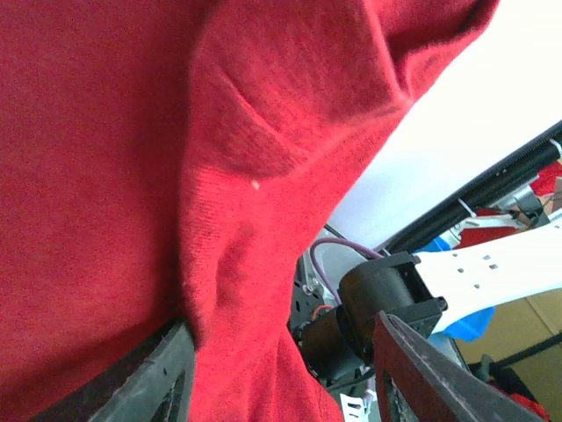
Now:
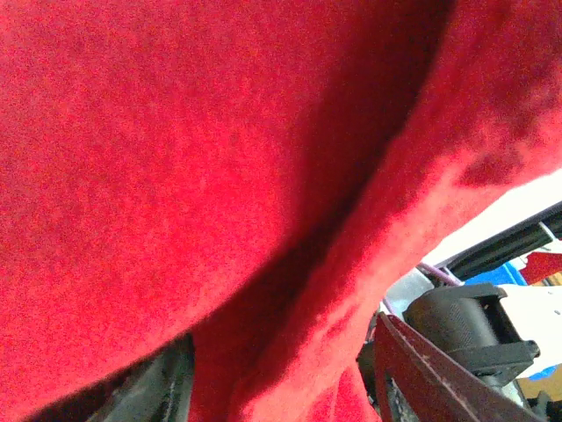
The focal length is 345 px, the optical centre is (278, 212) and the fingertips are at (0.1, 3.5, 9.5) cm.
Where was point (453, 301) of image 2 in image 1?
[375, 272]
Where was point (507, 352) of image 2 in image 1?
[421, 309]
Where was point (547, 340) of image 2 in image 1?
[454, 295]
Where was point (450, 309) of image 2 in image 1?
[374, 279]
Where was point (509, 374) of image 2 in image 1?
[425, 328]
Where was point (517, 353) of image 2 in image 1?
[429, 309]
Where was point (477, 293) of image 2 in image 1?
[395, 262]
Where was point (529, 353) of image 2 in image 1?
[438, 308]
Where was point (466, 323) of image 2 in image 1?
[387, 289]
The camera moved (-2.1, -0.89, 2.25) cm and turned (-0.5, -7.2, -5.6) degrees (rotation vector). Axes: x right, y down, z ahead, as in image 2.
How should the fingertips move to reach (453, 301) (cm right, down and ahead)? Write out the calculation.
In image 1: (375, 272)
Lens distortion: small
Without the rotation = (375, 272) rotated by (0.5, 7.2, 5.6) degrees = (417, 283)
Parallax in x = 417 − 453 = -36 px
Pixels from centre = 417 − 278 = 139 px
Depth = (focal length × move right − pixels from centre × move ahead) / parallax = (345 × (-2.1) − 139 × 2.25) / (-36) = (-724.5 − 312.75) / (-36) = -1037.25 / (-36) = 28.8 cm
Right of the camera ≈ 14.8 cm
Down from the camera ≈ 7.6 cm
From the fingertips = (right, down, depth) − fingertips = (14.8, 7.6, 28.8) − (0.1, 3.5, 9.5) = (14.7, 4.1, 19.3) cm
If I closed now, would that point be between the fingertips? no
